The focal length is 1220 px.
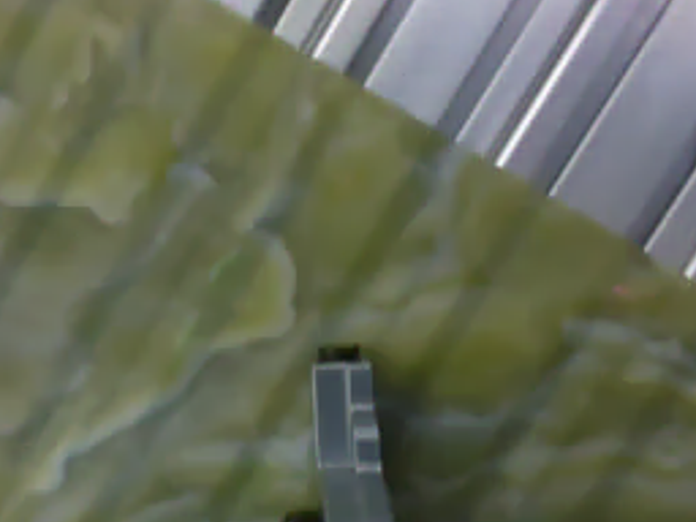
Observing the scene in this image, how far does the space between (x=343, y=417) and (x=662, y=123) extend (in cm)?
16.0

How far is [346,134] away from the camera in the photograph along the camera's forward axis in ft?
1.54

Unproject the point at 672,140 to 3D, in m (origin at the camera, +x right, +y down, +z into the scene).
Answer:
(0.118, -0.044, 0.476)

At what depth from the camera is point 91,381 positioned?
47.5 centimetres

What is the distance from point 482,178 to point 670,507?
0.14m

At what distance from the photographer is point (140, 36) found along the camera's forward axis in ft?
1.52

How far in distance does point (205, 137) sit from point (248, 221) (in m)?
0.04

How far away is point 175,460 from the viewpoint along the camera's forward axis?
478 mm

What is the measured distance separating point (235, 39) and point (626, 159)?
152 millimetres

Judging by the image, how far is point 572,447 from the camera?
48.2cm

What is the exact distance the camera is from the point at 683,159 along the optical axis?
1.563 feet

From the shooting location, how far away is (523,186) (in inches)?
18.67

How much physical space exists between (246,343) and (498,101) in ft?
0.43

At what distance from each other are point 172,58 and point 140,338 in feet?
0.36

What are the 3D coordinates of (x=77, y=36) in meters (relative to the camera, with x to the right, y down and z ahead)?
(-0.103, -0.086, 0.464)

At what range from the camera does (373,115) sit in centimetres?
47.0

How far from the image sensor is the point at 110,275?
0.47m

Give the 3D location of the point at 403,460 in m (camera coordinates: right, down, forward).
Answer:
(0.021, 0.077, 0.481)
